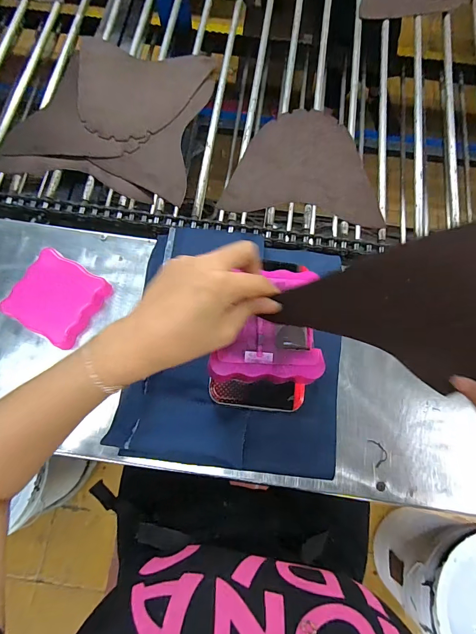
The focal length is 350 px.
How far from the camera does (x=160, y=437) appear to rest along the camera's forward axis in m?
0.416

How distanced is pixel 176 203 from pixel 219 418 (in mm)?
329

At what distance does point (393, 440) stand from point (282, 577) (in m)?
0.244

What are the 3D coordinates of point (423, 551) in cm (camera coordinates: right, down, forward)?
(44.4, 56.2, 84.2)

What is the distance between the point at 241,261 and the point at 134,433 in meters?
0.255

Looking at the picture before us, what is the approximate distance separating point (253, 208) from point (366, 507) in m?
0.543

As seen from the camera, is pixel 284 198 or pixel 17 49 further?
pixel 17 49

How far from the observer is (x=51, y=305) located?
1.484 feet

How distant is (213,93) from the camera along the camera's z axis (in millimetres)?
601

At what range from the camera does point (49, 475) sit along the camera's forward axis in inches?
38.70

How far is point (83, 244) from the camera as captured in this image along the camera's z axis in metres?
0.501

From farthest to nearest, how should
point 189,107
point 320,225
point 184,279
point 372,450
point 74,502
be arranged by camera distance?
point 74,502
point 189,107
point 320,225
point 372,450
point 184,279

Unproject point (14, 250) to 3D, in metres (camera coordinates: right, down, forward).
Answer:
(-0.318, -0.094, 0.501)

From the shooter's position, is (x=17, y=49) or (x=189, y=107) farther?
(x=17, y=49)

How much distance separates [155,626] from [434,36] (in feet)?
3.100

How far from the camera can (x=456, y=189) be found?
1.839ft

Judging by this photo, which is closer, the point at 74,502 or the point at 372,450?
the point at 372,450

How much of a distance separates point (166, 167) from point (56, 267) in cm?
23.6

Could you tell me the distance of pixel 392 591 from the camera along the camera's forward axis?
937mm

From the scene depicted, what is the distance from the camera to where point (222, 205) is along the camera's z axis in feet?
1.775

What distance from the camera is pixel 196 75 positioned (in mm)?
610

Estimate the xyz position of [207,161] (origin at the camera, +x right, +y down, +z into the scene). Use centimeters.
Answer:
(-5.0, -25.3, 57.1)

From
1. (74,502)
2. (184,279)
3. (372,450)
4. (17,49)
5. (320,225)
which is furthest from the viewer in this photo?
(74,502)
